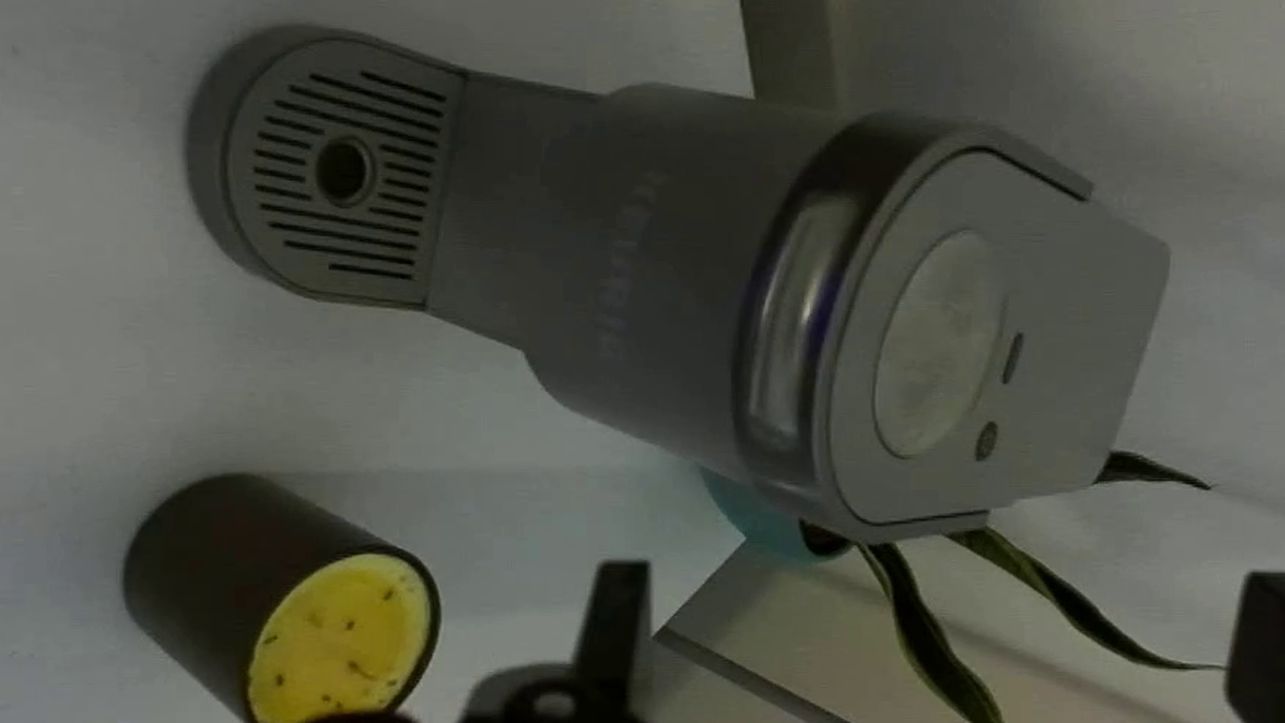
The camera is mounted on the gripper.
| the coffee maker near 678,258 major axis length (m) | 0.379 |
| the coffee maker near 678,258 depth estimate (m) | 0.311 |
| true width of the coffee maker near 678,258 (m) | 0.112 |
